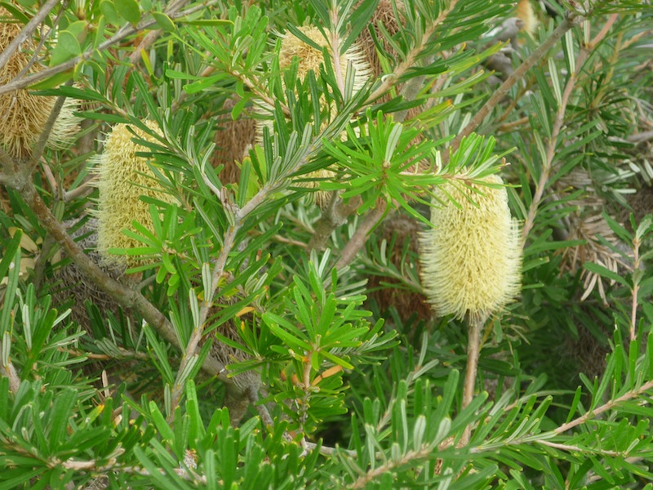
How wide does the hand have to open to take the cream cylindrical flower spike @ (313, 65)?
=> 5.6 cm
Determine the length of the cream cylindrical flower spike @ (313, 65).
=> Somewhere around 9.7 cm.
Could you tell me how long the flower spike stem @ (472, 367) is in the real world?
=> around 8.3 cm
